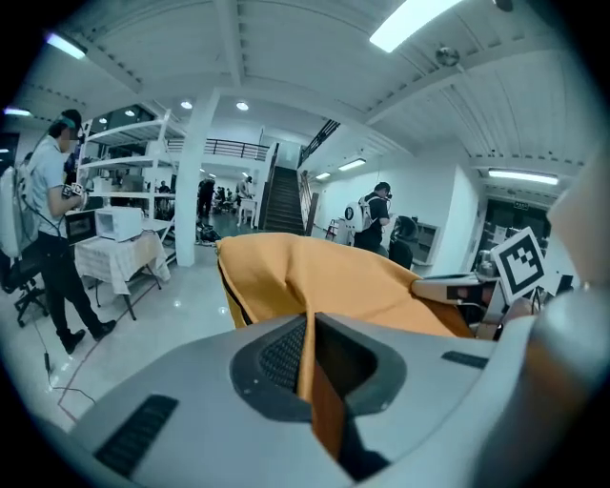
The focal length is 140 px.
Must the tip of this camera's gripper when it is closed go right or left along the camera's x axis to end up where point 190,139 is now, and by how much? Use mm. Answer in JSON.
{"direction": "left", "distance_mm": 1542}

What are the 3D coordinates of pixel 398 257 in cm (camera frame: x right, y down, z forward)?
(67.2, 9.7, 96.3)

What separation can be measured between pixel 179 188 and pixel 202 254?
99.3 centimetres

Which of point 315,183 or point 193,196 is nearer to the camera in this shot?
point 193,196

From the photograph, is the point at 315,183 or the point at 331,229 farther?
the point at 315,183

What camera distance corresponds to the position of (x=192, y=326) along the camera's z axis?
3.110ft

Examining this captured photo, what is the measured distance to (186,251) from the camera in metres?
1.73

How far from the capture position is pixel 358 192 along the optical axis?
3876 mm

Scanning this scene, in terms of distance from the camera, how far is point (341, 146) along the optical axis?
3.15 meters

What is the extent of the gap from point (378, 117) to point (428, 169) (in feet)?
4.16

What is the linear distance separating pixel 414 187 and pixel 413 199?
24.6 centimetres

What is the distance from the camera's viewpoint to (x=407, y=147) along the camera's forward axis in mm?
2118

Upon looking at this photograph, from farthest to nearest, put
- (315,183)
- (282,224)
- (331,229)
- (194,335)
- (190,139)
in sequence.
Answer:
1. (315,183)
2. (331,229)
3. (282,224)
4. (190,139)
5. (194,335)

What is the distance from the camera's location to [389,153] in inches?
110.96

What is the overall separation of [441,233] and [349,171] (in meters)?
3.57

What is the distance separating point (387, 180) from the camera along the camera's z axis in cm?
289.2

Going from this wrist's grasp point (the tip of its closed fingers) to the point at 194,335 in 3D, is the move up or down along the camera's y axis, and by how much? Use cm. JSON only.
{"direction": "down", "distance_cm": 68.6}

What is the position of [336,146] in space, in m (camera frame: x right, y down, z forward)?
(0.734, -2.483, 3.198)

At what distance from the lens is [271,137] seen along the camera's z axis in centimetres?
709.8

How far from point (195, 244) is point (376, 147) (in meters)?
4.08

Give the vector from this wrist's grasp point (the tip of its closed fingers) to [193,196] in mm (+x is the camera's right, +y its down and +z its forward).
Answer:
(-1597, -718, 1533)

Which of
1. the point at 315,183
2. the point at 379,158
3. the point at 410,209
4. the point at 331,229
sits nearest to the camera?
the point at 410,209

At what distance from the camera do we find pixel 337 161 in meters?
4.18

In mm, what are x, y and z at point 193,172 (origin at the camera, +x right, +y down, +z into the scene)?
(-1531, -980, 1530)

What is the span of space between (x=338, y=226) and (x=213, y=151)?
23.009 ft

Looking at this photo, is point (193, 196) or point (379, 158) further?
point (379, 158)

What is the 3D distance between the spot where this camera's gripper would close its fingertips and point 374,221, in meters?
1.99
